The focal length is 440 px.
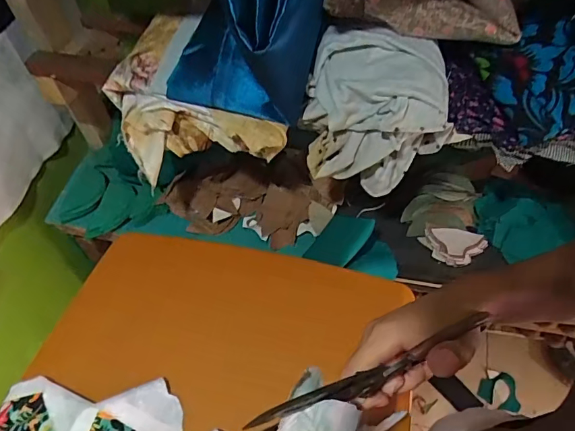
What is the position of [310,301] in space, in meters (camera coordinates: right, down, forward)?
(0.037, 0.135, 0.691)

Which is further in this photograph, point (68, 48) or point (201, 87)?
point (68, 48)

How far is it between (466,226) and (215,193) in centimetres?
46.4

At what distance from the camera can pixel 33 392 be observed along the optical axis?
55.7 centimetres

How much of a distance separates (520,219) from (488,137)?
252mm

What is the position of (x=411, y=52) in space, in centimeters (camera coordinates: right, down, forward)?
(15.7, -20.5, 55.9)

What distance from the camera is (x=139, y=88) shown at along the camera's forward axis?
61.0 centimetres

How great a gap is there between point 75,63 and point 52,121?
0.705 ft

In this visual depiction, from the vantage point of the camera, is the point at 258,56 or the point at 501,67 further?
the point at 501,67

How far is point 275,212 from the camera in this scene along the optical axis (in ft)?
2.77

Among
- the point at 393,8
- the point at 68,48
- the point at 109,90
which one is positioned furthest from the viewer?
the point at 68,48

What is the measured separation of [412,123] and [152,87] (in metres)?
0.34

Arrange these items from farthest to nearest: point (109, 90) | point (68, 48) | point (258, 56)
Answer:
point (68, 48), point (109, 90), point (258, 56)

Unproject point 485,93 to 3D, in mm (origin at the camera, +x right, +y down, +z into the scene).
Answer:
(262, -161, 574)

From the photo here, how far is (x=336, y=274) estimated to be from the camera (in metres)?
0.66

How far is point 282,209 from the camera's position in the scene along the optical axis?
0.84 m

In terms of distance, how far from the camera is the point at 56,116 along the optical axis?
3.039 feet

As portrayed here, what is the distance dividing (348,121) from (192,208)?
374mm

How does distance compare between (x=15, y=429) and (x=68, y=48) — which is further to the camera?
(x=68, y=48)

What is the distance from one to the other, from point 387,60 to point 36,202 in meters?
0.73

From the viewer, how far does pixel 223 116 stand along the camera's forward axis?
606 millimetres

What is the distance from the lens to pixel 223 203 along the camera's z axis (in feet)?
2.76

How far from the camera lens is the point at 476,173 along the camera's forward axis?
0.87 meters
